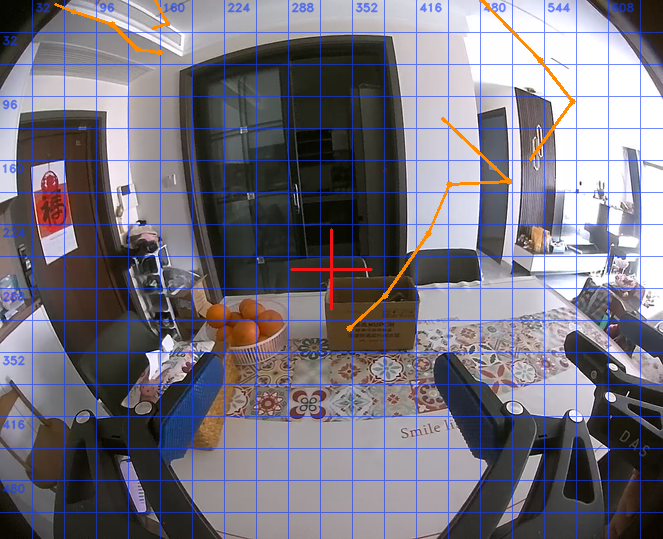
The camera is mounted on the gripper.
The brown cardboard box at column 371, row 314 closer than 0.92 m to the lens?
yes
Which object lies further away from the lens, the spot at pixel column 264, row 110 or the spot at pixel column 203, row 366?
the spot at pixel column 264, row 110
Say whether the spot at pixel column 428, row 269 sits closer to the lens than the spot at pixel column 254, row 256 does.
yes
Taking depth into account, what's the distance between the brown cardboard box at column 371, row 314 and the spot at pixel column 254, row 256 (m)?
1.51 m
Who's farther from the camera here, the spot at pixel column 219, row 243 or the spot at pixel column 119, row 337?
the spot at pixel column 219, row 243
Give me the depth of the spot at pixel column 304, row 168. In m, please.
1.76 m
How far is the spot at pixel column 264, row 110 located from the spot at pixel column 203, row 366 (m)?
1.88 m
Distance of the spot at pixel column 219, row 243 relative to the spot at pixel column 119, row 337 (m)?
1.33 m
